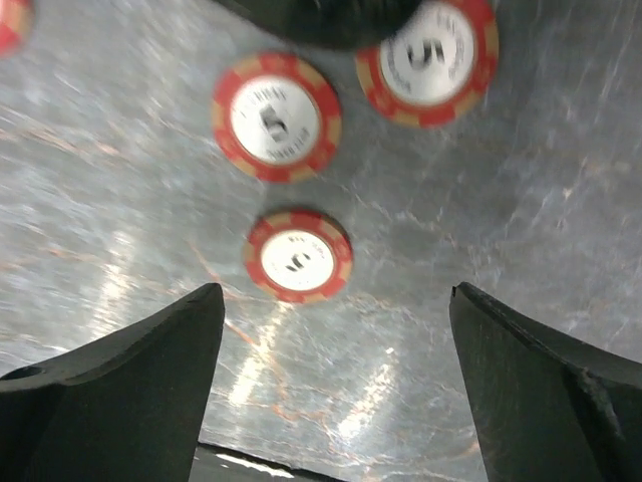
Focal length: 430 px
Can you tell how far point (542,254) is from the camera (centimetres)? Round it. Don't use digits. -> fifteen centimetres
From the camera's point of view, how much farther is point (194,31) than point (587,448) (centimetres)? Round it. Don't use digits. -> six centimetres
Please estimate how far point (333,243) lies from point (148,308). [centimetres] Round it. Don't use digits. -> eight centimetres
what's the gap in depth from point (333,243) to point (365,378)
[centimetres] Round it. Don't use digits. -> four centimetres
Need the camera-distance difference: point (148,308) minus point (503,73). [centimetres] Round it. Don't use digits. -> six centimetres
